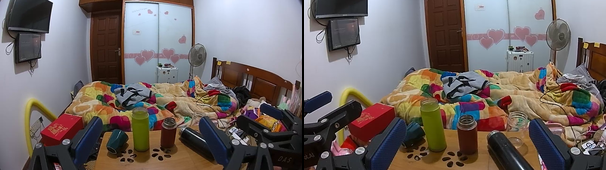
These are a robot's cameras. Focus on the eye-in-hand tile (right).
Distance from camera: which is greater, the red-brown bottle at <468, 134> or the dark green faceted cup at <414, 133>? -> dark green faceted cup
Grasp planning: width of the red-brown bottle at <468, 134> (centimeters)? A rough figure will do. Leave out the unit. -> 6
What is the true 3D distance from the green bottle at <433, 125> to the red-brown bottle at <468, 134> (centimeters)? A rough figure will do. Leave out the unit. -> 11
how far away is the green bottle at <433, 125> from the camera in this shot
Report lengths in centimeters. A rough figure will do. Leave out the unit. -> 41
